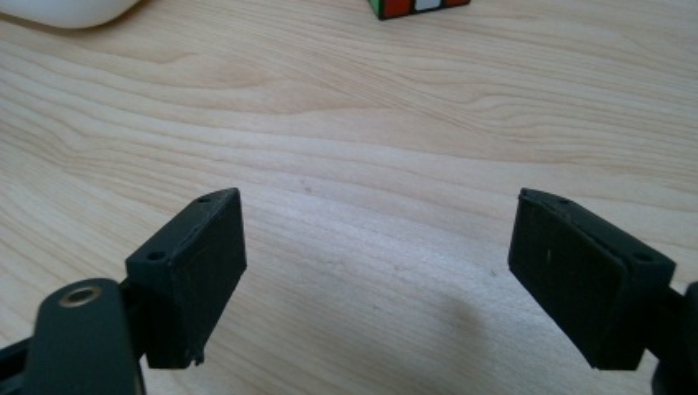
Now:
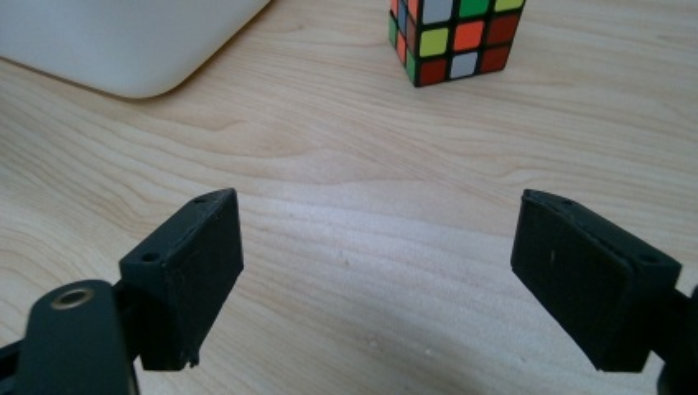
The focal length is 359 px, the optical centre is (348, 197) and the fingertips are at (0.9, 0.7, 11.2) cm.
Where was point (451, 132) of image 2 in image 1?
[418, 62]
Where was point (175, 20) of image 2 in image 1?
out of view
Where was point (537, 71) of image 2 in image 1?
[502, 5]
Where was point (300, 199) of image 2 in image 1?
[258, 129]
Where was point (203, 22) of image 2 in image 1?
out of view
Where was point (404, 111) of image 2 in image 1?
[368, 42]
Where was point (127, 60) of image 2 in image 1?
out of view
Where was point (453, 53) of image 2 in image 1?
out of view
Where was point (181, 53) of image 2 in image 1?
out of view
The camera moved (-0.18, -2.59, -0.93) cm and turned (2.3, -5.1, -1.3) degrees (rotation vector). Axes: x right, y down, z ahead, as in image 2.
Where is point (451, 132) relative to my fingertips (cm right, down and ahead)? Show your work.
Same point in image 1: (418, 62)
Lens distortion: small
Without the rotation = (418, 62) rotated by (-2.3, 5.1, 1.3) degrees = (454, 77)
Parallax in y = 77 − 132 = -55 px
Pixels from centre = 77 − 197 = -120 px
Depth = (focal length × move down − pixels from centre × move ahead) / parallax = (359 × (-2.59) − (-120) × (-0.93)) / (-55) = (-929.81 − 111.6) / (-55) = -1041.41 / (-55) = 18.9 cm
Right of the camera = (x − centre x) × depth / focal length = (451 − 348) × 18.9 / 359 = 5.4 cm
Down from the camera = (y − centre y) × depth / focal length = (132 − 197) × 18.9 / 359 = -3.4 cm
From the fingertips = (right, down, depth) − fingertips = (5.4, -3.4, 18.9) − (0.9, 0.7, 11.2) = (4.5, -4.1, 7.7) cm
Is that point where the fingertips would close? no
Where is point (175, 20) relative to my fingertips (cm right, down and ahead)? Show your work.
Same point in image 1: out of view, so can't triangulate
Depth by eye ≈ 19.7 cm
Right of the camera = (x − centre x) × depth / focal length = (175 − 348) × 19.7 / 359 = -9.5 cm
Down from the camera = (y − centre y) × depth / focal length = (20 − 197) × 19.7 / 359 = -9.7 cm
From the fingertips = (right, down, depth) − fingertips = (-9.5, -9.7, 19.7) − (0.9, 0.7, 11.2) = (-10.4, -10.4, 8.5) cm
Is that point where the fingertips would close? no
